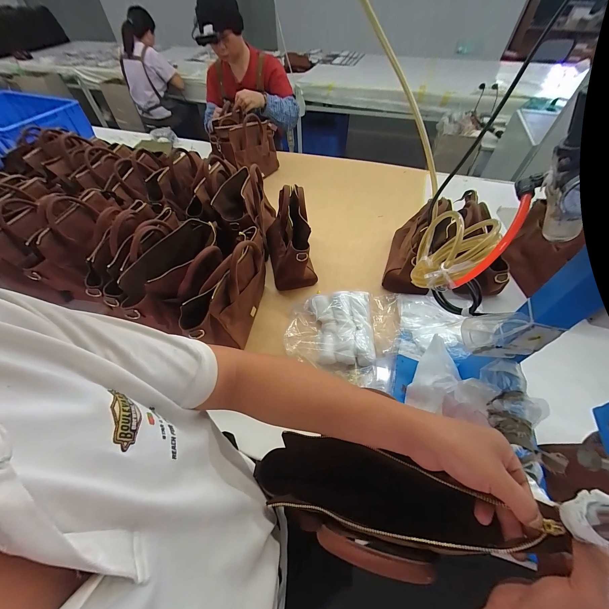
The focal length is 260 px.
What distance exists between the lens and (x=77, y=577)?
0.137 metres

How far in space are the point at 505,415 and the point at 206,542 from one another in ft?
1.217

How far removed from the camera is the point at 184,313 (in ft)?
1.564

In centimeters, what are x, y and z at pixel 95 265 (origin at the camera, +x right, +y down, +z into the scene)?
(-45.7, -8.6, 56.2)

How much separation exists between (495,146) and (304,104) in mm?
1269

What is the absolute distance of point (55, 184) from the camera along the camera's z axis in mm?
735

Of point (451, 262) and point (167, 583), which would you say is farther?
point (451, 262)

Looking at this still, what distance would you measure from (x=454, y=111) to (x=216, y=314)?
191.7 cm

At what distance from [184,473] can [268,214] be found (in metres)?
0.792

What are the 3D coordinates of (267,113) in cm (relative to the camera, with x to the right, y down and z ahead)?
(-16.8, -85.7, 115.0)

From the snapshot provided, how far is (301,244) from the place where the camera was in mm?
617

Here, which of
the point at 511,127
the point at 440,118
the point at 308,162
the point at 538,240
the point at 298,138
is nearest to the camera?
the point at 538,240

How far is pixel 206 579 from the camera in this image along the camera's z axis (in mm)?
208

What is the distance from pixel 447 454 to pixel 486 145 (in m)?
1.825

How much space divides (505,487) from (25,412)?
0.368 metres

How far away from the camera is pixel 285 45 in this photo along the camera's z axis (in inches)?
80.22

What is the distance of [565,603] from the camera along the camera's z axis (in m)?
0.199

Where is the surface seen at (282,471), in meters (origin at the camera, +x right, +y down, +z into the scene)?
(-0.031, 0.239, 0.368)

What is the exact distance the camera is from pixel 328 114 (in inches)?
80.61

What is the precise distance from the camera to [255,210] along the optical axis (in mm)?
727

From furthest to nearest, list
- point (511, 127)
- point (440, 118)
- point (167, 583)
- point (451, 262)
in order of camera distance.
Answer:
point (440, 118)
point (511, 127)
point (451, 262)
point (167, 583)

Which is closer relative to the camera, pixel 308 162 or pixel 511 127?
pixel 308 162

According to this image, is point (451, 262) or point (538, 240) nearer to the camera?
point (451, 262)
